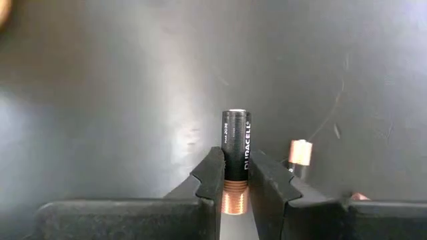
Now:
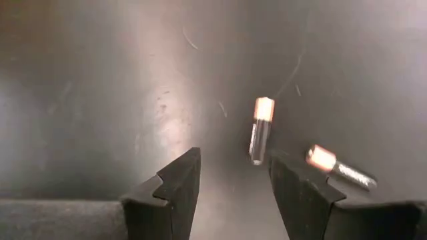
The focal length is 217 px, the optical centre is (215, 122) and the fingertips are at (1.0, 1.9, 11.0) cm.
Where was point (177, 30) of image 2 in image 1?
[207, 67]
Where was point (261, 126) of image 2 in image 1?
[297, 170]
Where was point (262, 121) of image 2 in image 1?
[299, 165]
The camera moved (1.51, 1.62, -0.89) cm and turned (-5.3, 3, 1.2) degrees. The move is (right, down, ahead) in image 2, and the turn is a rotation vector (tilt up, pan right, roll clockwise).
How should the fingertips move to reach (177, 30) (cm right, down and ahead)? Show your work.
Match in image 1: (207, 67)
Lens distortion: small
With the camera's turn undone = (207, 67) rotated by (5.3, -3, -1.2) degrees = (194, 45)
Shift in x = 194 - 177 = 17 px
Pixels from centre = 194 - 215 = -21 px
Depth = (focal length · move right - pixels from centre · move ahead) / shift = (217 · 1.51 - (-21) · (-0.89)) / 17 = (327.67 - 18.69) / 17 = 308.98 / 17 = 18.2 cm
Right of the camera = (x - centre x) · depth / focal length = (177 - 215) · 18.2 / 217 = -3.2 cm
Down from the camera = (y - centre y) · depth / focal length = (30 - 122) · 18.2 / 217 = -7.7 cm
From the fingertips = (right, down, depth) - fingertips = (-3.2, -7.7, 18.2) - (1.0, 1.9, 11.0) = (-4.2, -9.6, 7.2) cm
Would closing now pinch that exact spot? no
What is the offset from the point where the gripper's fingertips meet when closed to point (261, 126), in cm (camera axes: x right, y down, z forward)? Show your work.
Match in image 1: (297, 170)
Lens distortion: small
With the camera's turn undone = (297, 170) rotated by (5.3, -3, -1.2) degrees = (284, 147)
Shift in x = 284 - 261 = 23 px
Pixels from centre = 284 - 215 = 69 px
Depth = (focal length · move right - pixels from centre · move ahead) / shift = (217 · 1.51 - 69 · (-0.89)) / 23 = (327.67 - (-61.41)) / 23 = 389.08 / 23 = 16.9 cm
Right of the camera = (x - centre x) · depth / focal length = (261 - 215) · 16.9 / 217 = 3.6 cm
Down from the camera = (y - centre y) · depth / focal length = (126 - 122) · 16.9 / 217 = 0.3 cm
From the fingertips = (right, down, depth) - fingertips = (3.6, 0.3, 16.9) - (1.0, 1.9, 11.0) = (2.6, -1.6, 5.9) cm
Would closing now pinch that exact spot? no
